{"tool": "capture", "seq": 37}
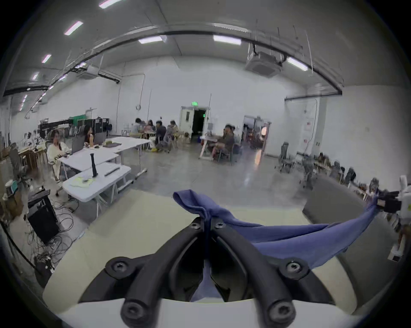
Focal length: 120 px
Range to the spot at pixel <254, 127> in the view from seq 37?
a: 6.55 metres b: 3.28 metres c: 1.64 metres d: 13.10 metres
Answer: a
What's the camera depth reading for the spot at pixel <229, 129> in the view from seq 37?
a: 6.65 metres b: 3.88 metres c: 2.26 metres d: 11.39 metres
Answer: b
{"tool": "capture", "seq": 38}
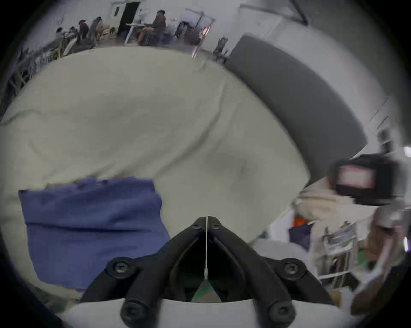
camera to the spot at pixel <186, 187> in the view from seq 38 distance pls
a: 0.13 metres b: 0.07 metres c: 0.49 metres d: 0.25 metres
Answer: d
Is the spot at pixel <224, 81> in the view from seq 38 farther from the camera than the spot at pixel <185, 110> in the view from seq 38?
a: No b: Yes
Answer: b
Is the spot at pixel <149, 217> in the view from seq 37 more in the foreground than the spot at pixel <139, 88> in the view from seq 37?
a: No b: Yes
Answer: b
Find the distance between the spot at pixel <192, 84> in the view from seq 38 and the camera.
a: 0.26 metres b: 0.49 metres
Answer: b
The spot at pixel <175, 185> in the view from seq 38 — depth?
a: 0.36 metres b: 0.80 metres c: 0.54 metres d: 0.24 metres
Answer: d
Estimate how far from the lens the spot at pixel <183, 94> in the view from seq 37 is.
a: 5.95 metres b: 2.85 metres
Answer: a
